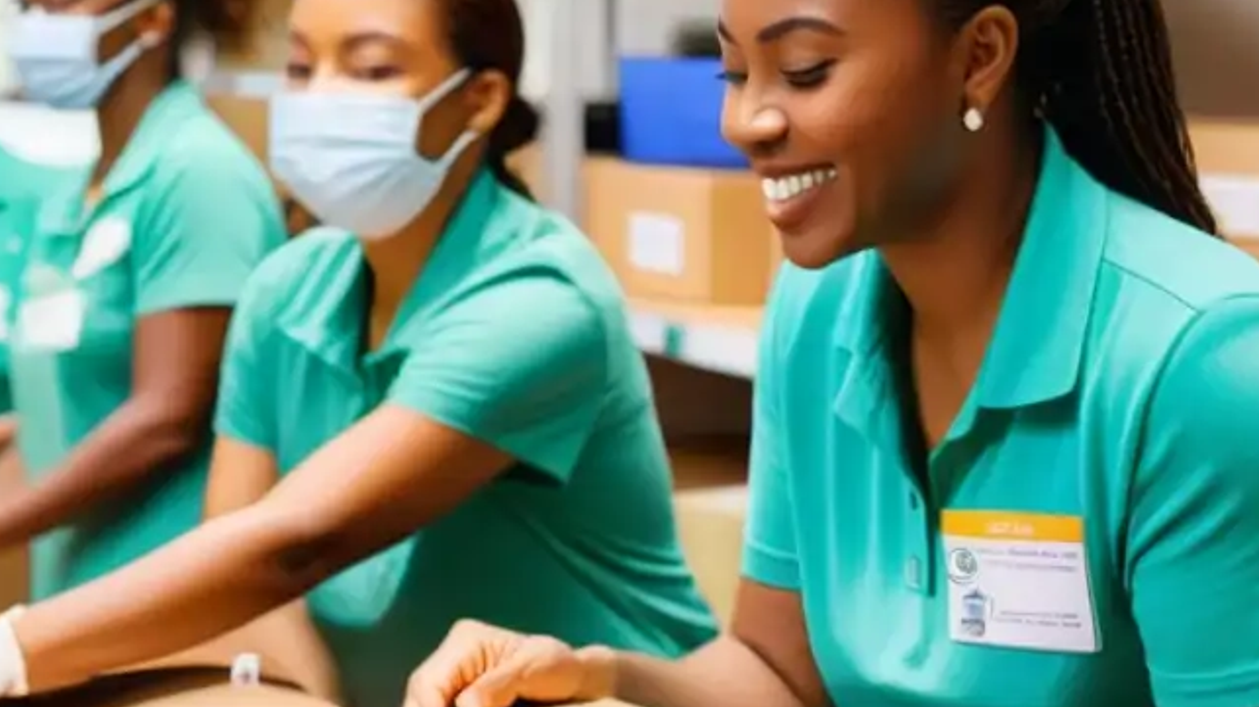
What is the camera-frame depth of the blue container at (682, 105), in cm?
330.7
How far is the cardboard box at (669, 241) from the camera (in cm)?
311.9
